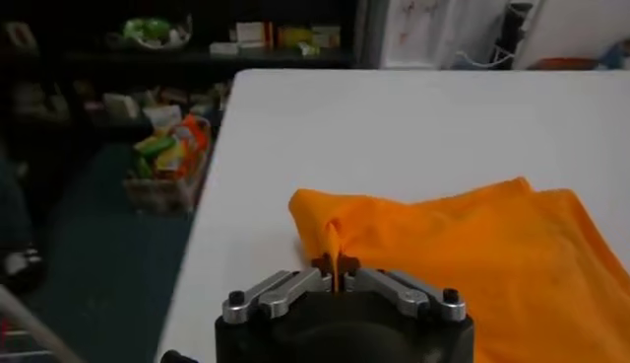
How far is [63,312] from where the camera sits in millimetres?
1073

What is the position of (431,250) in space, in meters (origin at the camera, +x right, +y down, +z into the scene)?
(0.095, 0.055, 0.270)

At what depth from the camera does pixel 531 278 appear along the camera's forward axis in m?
0.262

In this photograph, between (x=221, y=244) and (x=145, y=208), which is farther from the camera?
(x=145, y=208)

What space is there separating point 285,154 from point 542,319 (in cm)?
29.7

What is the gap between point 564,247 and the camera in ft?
0.877

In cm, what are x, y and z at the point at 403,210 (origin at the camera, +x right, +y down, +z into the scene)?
(7.6, 2.3, 28.9)

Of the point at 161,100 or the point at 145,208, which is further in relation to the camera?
the point at 161,100

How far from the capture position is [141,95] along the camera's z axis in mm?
1731

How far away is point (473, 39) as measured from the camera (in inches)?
72.07

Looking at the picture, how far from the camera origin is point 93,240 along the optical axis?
129.9 centimetres

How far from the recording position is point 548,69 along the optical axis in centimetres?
197.8

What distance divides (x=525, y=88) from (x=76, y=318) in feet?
4.611

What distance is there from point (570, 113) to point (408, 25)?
3.619 feet

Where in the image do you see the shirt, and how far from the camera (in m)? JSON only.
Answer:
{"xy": [472, 267], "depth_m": 0.264}

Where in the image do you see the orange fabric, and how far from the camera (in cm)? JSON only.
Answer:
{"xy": [394, 247], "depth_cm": 27.2}

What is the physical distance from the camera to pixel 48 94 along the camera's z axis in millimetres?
1761

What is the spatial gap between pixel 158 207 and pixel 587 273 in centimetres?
141.2

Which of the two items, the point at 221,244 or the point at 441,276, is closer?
the point at 441,276
